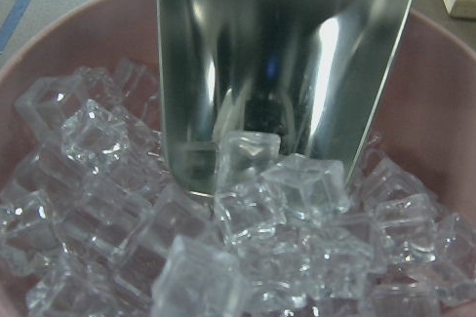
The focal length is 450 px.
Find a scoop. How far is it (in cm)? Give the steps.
Position in the image: (280, 25)
Edge pixels: (160, 64), (390, 64)
Span in the image = 390 - 160 = 230 px
True span ~ 9.1 cm
Depth = focal length * true span / span in the image = 450 * 9.1 / 230 = 17.8 cm
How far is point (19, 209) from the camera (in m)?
0.155
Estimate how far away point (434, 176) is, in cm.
20.9
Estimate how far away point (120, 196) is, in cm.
17.0
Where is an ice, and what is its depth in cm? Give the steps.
Position in the image: (200, 290)
Edge pixels: (158, 278), (243, 309)
Span in the image = sqrt((243 - 158)**2 + (309 - 278)**2) = 90 px
True span ~ 2.9 cm
Depth = focal length * true span / span in the image = 450 * 2.9 / 90 = 14.5 cm
